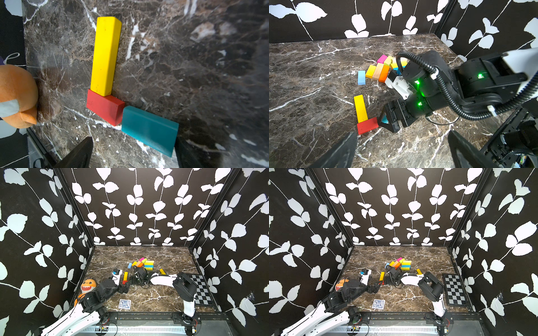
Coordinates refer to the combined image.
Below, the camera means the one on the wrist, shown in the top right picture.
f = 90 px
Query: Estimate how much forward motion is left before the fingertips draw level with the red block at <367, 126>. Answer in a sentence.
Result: Depth-wise, along the approach, the red block at <367, 126> lies in front of the fingers by 13.8 cm.
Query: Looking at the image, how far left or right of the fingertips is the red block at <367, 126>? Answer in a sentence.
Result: The left/right gap between the gripper fingers and the red block at <367, 126> measures 10.3 cm left.
